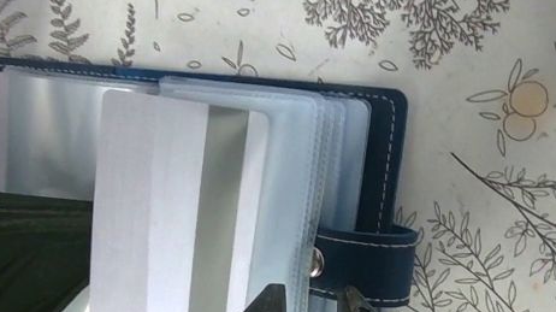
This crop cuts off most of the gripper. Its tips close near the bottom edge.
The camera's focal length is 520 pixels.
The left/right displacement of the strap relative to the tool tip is 0.6 inches right.
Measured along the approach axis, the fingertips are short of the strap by 0.4 inches.
